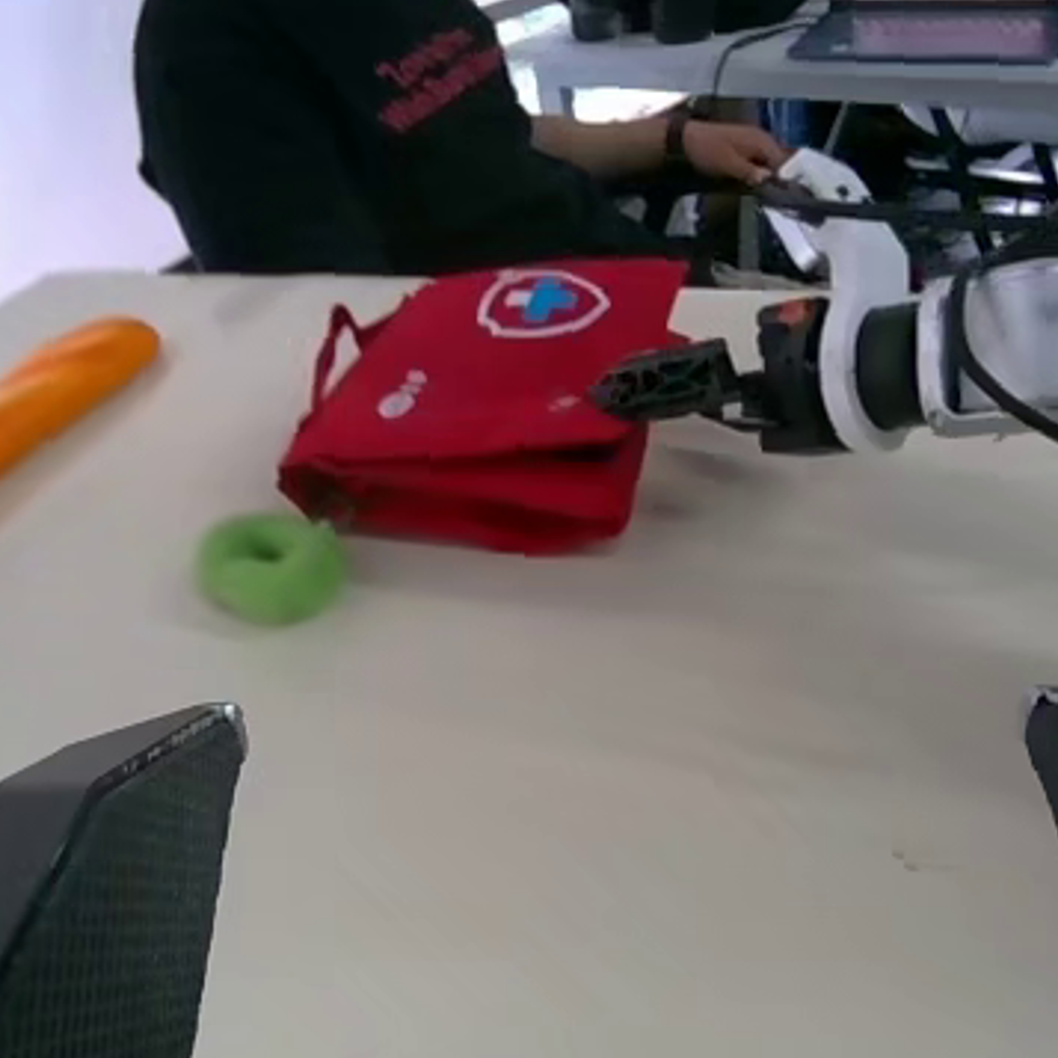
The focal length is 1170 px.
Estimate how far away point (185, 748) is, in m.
0.09
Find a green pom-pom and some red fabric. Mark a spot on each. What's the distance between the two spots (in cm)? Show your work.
Green pom-pom: pixel (271, 570), depth: about 47.6 cm
Red fabric: pixel (460, 431), depth: about 49.1 cm
Gap across the image: about 9.7 cm
Depth gap = 49.1 - 47.6 = 1.5 cm
Total distance = sqrt(gap across the image^2 + depth gap^2) = sqrt(9.7^2 + 1.5^2) = 9.8 cm
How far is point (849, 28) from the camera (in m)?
1.36
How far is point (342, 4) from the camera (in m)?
0.90
